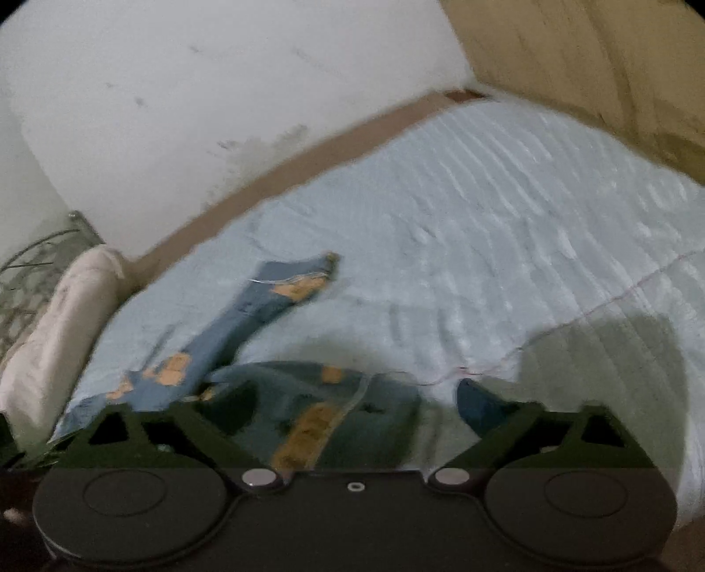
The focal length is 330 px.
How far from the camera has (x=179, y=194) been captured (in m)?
1.49

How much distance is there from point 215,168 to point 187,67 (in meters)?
0.54

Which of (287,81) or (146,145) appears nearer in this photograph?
(287,81)

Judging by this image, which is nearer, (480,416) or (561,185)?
(480,416)

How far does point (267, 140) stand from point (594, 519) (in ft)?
5.09

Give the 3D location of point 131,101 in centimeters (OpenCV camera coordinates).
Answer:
(-111.2, -100.0, 111.9)

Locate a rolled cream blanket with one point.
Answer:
[57, 330]

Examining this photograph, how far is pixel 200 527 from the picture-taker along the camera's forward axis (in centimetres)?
3.8

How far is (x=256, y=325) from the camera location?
329mm

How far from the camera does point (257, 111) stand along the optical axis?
1222mm

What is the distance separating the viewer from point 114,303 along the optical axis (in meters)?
0.95

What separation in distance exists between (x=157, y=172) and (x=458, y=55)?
1540 millimetres

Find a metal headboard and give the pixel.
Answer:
(27, 273)

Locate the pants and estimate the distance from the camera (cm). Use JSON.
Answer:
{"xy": [247, 317], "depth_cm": 33.0}

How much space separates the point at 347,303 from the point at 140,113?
1.67 metres

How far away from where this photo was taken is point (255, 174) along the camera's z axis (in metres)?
1.42

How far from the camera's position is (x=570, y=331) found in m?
0.15

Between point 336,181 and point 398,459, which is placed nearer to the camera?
point 398,459

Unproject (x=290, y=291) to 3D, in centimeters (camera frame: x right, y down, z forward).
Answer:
(-7.0, -1.3, 34.8)

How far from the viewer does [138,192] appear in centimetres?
146.8
